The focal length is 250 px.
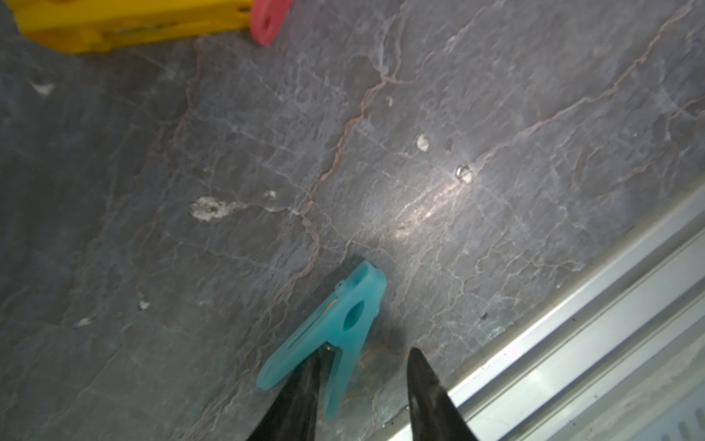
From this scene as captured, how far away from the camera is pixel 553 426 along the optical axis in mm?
117

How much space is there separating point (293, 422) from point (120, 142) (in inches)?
3.55

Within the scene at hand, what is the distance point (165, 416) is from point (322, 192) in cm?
9.8

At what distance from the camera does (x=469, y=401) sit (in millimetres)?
109

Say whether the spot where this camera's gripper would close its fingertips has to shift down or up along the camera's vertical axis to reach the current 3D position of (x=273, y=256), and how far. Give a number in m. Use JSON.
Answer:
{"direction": "up", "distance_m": 0.038}

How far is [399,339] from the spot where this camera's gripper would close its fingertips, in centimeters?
1.8

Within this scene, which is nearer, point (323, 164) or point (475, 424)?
point (323, 164)

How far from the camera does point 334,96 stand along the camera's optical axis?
78 millimetres

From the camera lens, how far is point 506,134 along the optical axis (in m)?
0.089

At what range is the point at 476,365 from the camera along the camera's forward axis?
0.350 feet

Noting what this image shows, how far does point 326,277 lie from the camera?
89 mm

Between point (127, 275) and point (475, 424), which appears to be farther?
point (475, 424)

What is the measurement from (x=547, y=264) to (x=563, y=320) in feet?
0.087

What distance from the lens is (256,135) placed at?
0.077 m

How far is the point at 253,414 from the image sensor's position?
96 mm

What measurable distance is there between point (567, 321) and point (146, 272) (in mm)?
165

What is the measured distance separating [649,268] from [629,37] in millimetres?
91

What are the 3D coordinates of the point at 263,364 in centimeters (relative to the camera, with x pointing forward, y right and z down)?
(9.3, -3.6, 5.1)

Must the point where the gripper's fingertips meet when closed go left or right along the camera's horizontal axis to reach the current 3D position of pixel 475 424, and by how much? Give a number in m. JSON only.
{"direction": "right", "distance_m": 0.053}

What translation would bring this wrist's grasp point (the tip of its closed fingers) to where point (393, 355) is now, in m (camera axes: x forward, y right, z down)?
(0.005, 0.014, 0.001)

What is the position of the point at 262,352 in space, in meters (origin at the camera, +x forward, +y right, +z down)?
(0.092, -0.036, 0.047)

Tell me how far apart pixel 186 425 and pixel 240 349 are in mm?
36

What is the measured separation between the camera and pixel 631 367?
11.6cm

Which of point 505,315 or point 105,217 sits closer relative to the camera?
point 105,217

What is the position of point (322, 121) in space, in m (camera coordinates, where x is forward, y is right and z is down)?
(0.079, -0.011, -0.029)
